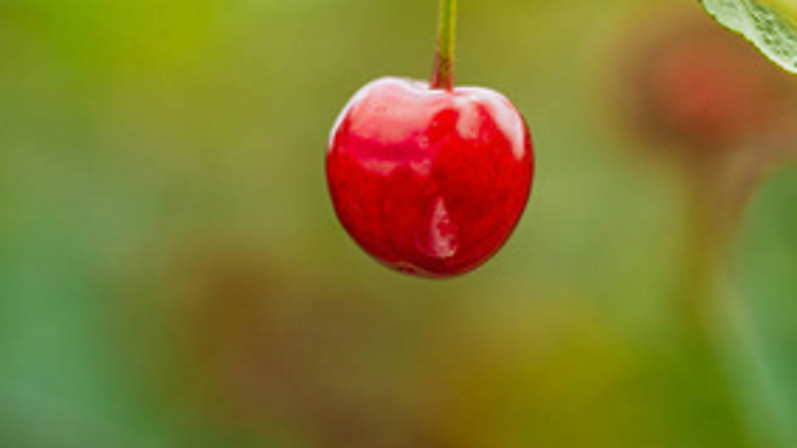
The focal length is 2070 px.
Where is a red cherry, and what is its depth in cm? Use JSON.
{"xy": [429, 176], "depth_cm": 21.2}
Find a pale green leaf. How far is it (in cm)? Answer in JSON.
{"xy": [744, 15], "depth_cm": 17.6}
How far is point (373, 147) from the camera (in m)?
0.21
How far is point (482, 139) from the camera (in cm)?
21.5
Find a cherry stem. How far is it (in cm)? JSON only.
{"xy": [449, 7], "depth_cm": 21.3}
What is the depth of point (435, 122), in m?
0.21
